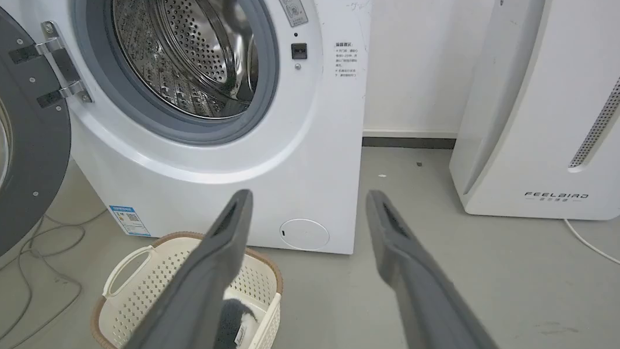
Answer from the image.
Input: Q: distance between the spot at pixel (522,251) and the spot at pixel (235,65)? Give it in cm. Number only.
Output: 90
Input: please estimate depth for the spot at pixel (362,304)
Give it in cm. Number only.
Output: 61
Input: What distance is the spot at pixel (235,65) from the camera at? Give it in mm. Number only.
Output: 828
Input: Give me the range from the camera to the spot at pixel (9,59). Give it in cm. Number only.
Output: 40
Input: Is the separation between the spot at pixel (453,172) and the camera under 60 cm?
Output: No
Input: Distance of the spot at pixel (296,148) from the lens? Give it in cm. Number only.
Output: 50
